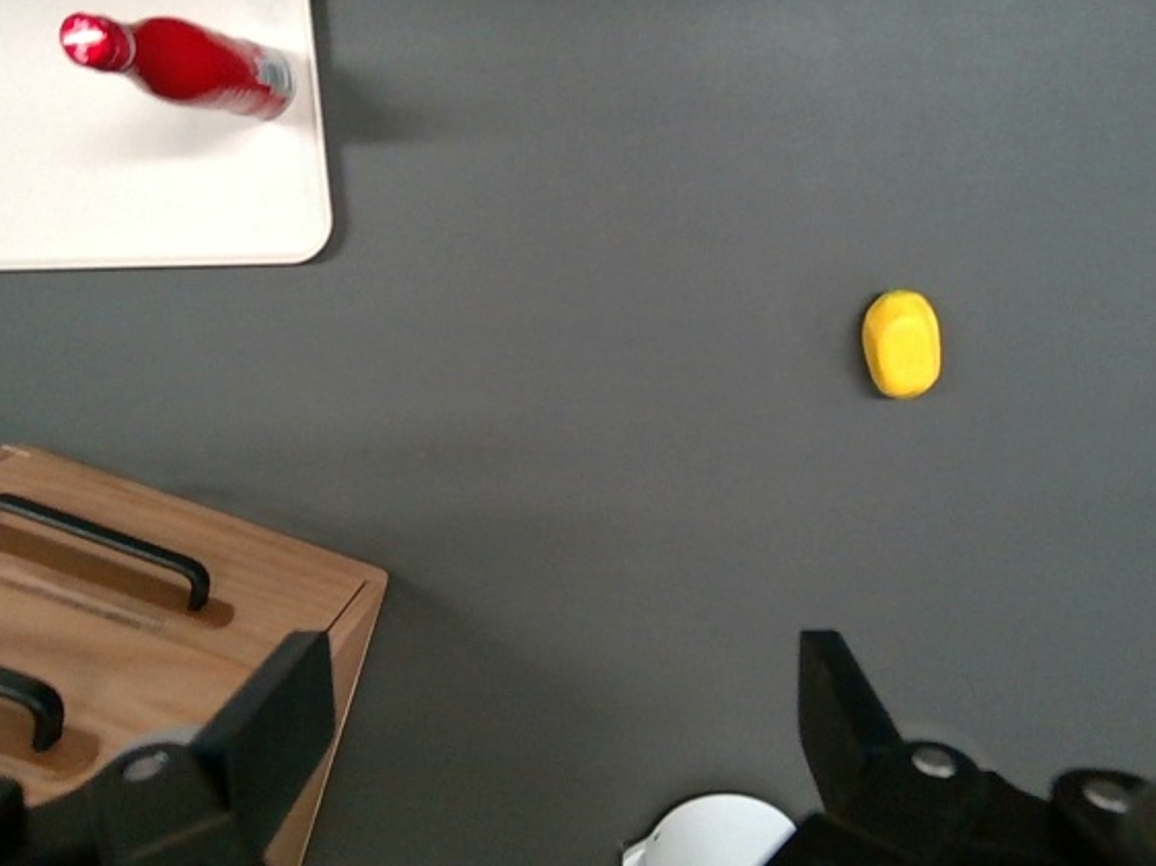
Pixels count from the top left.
farther of the bottle and the tray: The tray
the bottle span across: 45 mm
d(the bottle located at column 182, row 62, the tray located at column 68, row 171): 230 mm
